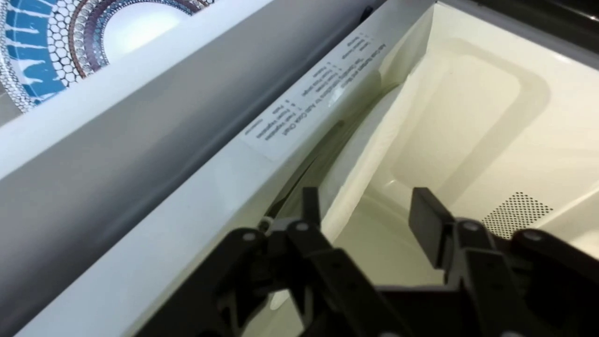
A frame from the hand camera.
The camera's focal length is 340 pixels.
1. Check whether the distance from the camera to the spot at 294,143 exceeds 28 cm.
No.
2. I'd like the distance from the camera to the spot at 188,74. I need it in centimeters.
15.3 cm.
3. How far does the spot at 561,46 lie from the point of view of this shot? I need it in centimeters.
24.5 cm.
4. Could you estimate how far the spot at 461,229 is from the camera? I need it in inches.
4.8 in.
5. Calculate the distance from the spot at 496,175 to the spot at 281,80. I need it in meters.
0.242 m.
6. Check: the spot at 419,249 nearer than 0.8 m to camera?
Yes.
